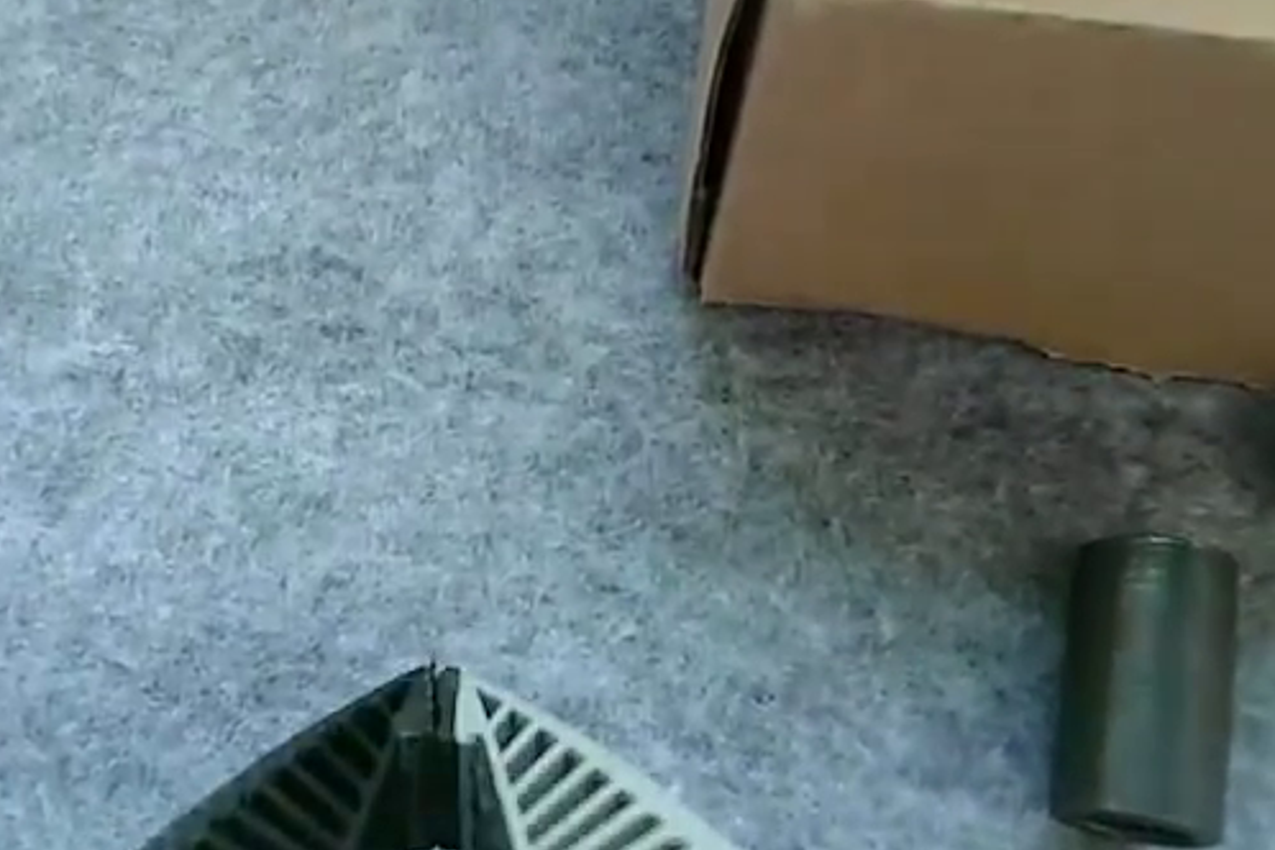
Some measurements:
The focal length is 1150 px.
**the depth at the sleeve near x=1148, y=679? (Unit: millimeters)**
roughly 129mm

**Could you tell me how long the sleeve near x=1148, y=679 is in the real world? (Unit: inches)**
roughly 1.4in

